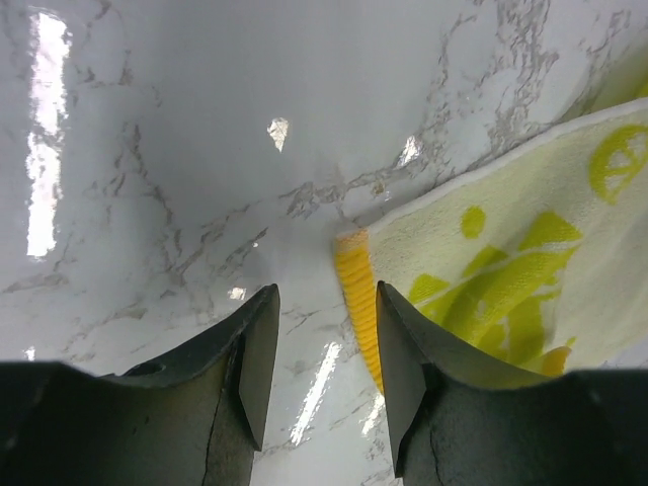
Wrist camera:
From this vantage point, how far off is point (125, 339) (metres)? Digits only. 0.14
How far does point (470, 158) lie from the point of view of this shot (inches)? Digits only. 6
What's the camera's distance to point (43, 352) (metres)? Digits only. 0.13
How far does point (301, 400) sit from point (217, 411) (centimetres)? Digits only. 13
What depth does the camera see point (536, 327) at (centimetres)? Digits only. 24
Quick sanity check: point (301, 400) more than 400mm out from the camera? No.
